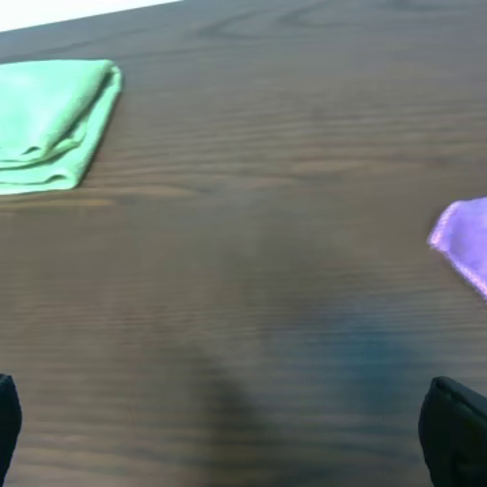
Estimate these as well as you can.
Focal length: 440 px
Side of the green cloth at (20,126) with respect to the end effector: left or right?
left
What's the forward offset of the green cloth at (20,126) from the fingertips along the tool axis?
29.0 centimetres
